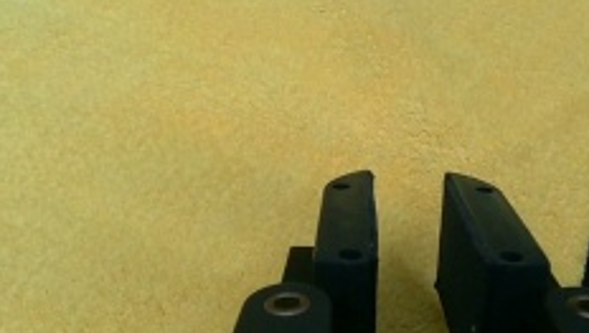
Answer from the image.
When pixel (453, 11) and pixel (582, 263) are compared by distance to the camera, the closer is pixel (582, 263).
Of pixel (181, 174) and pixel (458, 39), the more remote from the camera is pixel (458, 39).
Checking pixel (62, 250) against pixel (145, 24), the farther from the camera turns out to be pixel (145, 24).
